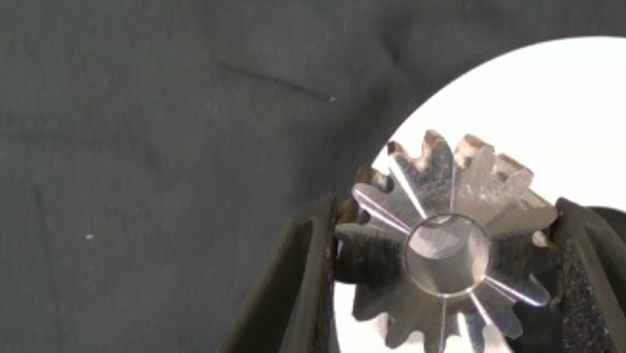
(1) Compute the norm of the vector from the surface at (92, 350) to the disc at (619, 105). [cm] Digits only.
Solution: 15.8
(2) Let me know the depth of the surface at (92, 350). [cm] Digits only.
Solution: 17.9
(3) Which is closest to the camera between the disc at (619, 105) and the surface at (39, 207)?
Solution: disc at (619, 105)
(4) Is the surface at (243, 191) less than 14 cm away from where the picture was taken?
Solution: No
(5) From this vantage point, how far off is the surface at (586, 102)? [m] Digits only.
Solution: 0.153
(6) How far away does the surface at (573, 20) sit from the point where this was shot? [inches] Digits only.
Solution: 6.4
